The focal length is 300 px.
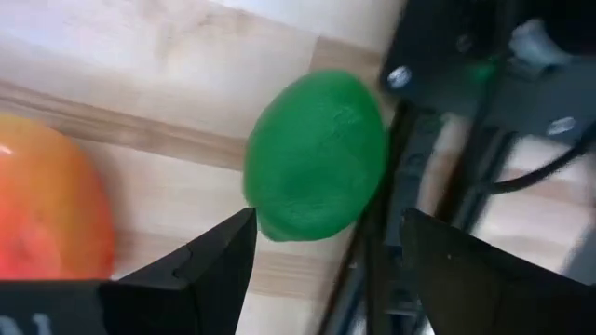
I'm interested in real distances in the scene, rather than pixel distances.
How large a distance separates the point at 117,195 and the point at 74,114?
0.05 meters

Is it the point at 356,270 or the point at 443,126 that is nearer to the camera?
the point at 443,126

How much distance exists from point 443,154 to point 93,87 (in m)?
0.20

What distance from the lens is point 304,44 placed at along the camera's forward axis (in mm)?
164

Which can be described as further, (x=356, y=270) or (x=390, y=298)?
(x=356, y=270)

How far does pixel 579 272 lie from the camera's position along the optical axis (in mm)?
233

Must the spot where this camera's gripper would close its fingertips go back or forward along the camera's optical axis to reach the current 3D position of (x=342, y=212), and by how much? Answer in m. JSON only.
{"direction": "forward", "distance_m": 0.037}

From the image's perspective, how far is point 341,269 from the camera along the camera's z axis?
8.55 inches

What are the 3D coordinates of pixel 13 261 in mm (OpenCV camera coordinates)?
(-131, 42, 137)

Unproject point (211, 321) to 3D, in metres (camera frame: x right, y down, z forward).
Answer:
(-0.021, 0.035, 0.069)

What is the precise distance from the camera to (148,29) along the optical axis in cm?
15.7

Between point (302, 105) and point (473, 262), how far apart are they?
92 mm

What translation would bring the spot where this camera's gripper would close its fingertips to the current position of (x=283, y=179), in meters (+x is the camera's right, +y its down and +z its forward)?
(-0.019, -0.015, 0.029)

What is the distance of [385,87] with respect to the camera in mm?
153

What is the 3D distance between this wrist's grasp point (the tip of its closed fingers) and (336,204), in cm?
3.5

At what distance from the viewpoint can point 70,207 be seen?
14.2cm

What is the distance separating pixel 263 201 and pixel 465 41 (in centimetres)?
12.4

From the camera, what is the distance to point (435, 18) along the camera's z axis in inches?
5.57

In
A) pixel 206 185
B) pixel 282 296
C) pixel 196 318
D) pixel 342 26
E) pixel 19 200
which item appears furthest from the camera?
pixel 282 296

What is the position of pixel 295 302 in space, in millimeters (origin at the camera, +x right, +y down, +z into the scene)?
(-4, 99, 226)

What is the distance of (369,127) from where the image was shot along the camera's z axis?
14.0 cm

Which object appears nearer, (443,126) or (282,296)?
(443,126)

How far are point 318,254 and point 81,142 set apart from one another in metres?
0.16

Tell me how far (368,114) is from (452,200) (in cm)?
9.0

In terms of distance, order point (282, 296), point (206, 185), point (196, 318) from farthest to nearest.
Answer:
point (282, 296), point (206, 185), point (196, 318)

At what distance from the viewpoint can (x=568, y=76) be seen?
155mm

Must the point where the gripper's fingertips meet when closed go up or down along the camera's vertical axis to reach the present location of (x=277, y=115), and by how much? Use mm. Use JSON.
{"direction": "up", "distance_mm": 43}
